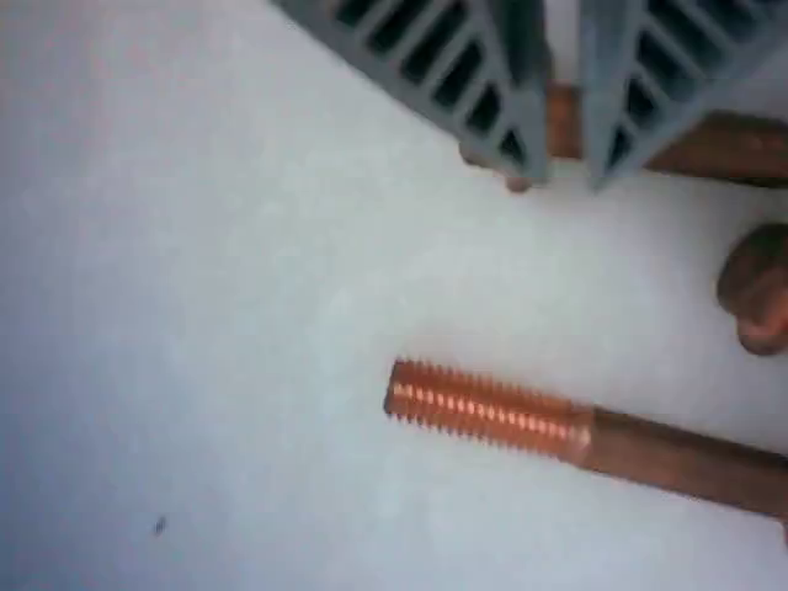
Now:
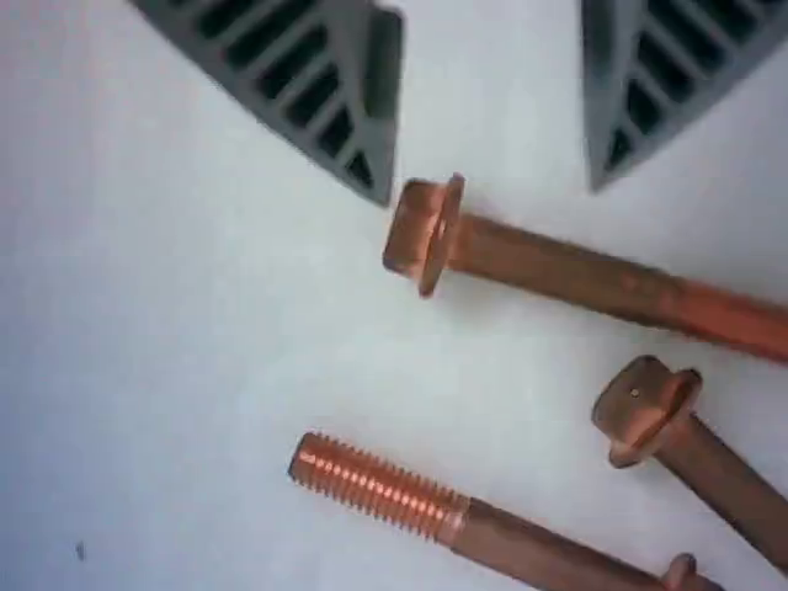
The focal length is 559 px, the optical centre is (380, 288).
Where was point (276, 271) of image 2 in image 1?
[211, 342]
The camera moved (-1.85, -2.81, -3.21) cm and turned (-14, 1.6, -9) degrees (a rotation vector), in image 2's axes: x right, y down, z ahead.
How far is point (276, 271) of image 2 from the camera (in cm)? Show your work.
Same point in image 1: (211, 342)
Lens distortion: small
With the camera's turn undone = (211, 342) rotated by (14, -1.6, 9) degrees = (196, 176)
Parallax in y = 176 - 271 = -95 px
Pixels from centre = 176 - 288 = -112 px
Depth = (focal length · move down - pixels from centre · move ahead) / parallax = (559 · (-2.81) - (-112) · (-3.21)) / (-95) = (-1570.79 - 359.52) / (-95) = -1930.31 / (-95) = 20.3 cm
